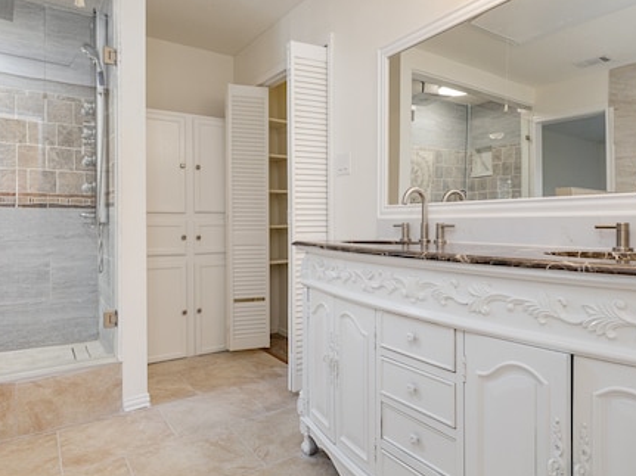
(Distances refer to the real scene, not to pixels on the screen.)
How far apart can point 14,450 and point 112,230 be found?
1175mm

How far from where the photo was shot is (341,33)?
2587mm

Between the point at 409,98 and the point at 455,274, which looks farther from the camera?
the point at 409,98

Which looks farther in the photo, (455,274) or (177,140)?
(177,140)

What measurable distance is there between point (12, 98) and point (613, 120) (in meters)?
3.23

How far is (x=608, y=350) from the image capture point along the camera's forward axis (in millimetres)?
835

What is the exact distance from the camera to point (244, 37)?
11.8 feet

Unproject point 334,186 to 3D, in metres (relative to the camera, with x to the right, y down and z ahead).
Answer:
(0.11, -0.32, 2.68)

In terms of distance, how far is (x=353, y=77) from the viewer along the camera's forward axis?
249 cm

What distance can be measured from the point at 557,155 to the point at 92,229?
9.15 ft

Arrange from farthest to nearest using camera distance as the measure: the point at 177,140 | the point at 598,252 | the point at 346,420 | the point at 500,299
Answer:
1. the point at 177,140
2. the point at 346,420
3. the point at 598,252
4. the point at 500,299

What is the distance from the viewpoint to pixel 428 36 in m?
1.97

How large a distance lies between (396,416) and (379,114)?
153 centimetres

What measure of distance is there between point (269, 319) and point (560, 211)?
2670mm

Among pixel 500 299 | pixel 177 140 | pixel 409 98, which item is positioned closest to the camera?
pixel 500 299

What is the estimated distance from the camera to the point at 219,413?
2.44 meters

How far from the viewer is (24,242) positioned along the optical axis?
9.44 feet

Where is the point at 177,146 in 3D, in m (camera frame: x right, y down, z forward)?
(-1.06, -0.71, 3.38)

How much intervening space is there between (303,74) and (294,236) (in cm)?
100

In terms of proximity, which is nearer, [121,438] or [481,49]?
[481,49]

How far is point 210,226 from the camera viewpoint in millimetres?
3537

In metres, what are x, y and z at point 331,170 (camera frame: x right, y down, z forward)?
(0.09, -0.43, 2.69)

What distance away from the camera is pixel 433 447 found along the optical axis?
48.3 inches
